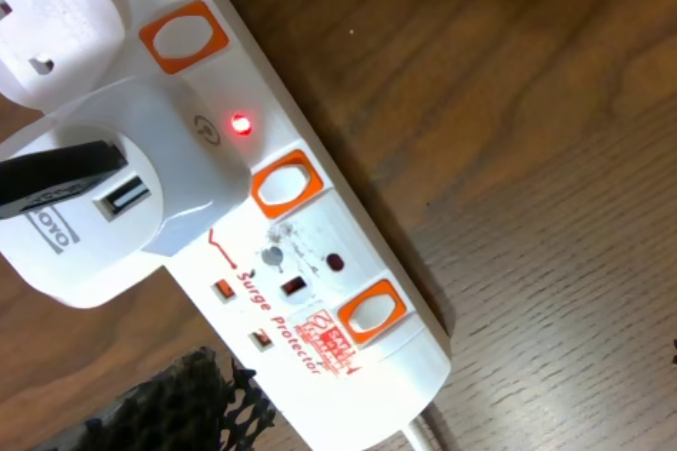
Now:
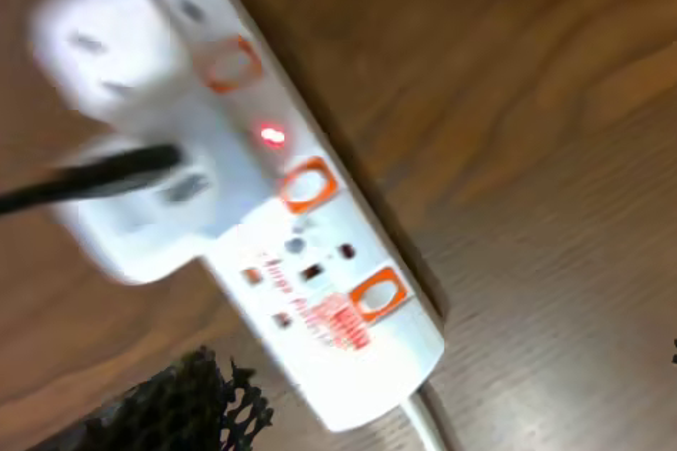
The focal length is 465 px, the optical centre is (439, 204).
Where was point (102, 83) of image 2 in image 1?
[26, 59]
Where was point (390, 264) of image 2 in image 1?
[386, 276]
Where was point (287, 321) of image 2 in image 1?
[267, 341]
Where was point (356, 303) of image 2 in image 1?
[346, 321]
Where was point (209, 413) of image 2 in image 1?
on the gripper
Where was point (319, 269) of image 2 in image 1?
[301, 282]
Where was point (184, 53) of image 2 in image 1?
[119, 19]
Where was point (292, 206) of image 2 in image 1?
[267, 209]
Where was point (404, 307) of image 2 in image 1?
[403, 325]
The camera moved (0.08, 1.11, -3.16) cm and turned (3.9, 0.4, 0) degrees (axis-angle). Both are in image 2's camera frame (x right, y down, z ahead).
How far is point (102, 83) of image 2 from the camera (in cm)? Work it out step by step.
Match in image 1: (26, 59)
Lens distortion: small
Without the rotation = (26, 59) rotated by (-3.9, -0.4, 0) degrees = (28, 92)
Disparity in x = 28 − 102 = -74 px
Pixels from centre = 28 − 439 = -411 px
Depth = (focal length × move right − pixels from centre × move ahead) ÷ disparity = (465 × 0.08 − (-411) × (-3.16)) ÷ (-74) = (37.2 − 1298.76) ÷ (-74) = -1261.56 ÷ (-74) = 17.0 cm
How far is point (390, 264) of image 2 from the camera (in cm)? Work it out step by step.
Match in image 1: (386, 276)
Lens distortion: small
Without the rotation = (386, 276) rotated by (-3.9, -0.4, 0) degrees = (382, 309)
Disparity in y = 309 − 264 = 45 px
Pixels from centre = 309 − 204 = 105 px
Depth = (focal length × move down − pixels from centre × move ahead) ÷ disparity = (465 × 1.11 − 105 × (-3.16)) ÷ 45 = (516.15 − (-331.8)) ÷ 45 = 847.95 ÷ 45 = 18.8 cm
